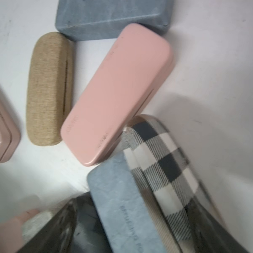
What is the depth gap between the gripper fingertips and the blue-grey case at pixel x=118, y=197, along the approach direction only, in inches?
0.9

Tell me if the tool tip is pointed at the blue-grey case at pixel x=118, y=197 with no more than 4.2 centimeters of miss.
Yes.

